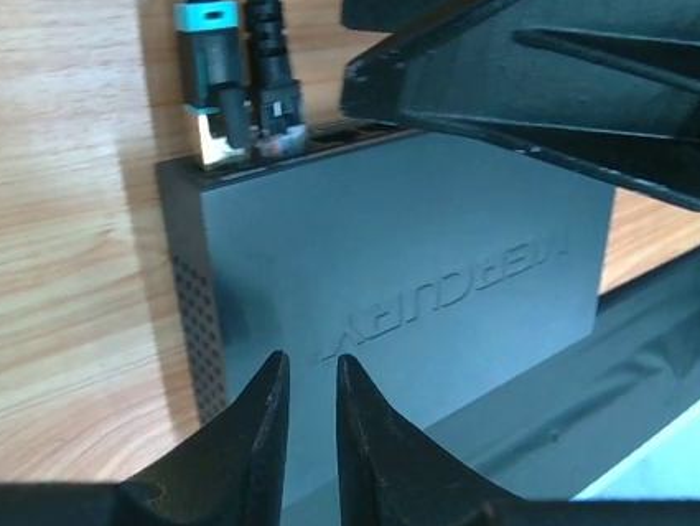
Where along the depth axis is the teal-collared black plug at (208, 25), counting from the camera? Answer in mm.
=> About 130 mm from the camera.
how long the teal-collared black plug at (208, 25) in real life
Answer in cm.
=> It comes to about 3.3 cm.
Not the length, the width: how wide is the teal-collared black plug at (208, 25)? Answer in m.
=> 0.013 m, roughly.
